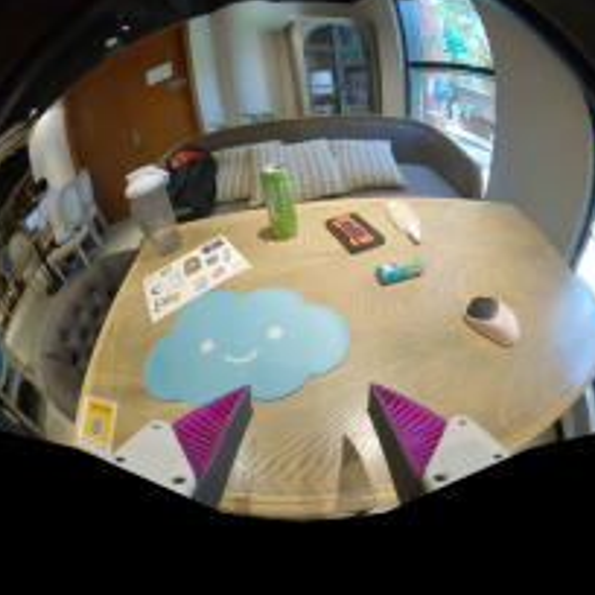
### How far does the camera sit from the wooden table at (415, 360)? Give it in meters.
0.308 m

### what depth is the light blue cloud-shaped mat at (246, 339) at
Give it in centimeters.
36.3 cm

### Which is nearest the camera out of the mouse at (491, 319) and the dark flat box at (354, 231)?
the mouse

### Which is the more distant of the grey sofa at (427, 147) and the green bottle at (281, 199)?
the grey sofa

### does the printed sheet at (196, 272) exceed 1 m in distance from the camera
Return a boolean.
false

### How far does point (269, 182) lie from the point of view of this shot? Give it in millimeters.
432 mm

